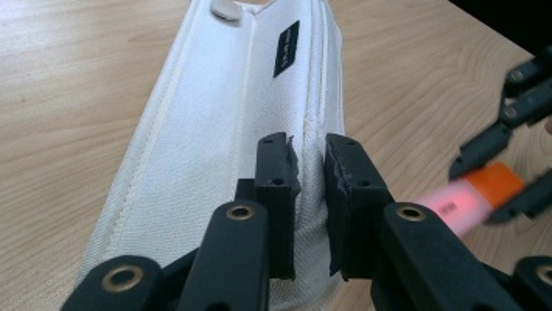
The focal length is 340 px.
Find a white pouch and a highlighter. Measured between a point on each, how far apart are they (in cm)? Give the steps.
White pouch: at (241, 90), depth ≈ 20.8 cm
Highlighter: at (464, 202), depth ≈ 17.0 cm
Offset in the image plane ≈ 13.4 cm
Depth offset = 20.8 - 17.0 = 3.8 cm
Total distance = sqrt(offset in the image plane^2 + depth offset^2) = sqrt(13.4^2 + 3.8^2) = 13.9 cm
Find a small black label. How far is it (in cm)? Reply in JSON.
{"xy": [288, 42], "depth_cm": 18.5}
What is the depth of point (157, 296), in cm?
5.9
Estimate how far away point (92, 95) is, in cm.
20.1
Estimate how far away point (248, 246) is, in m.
0.065
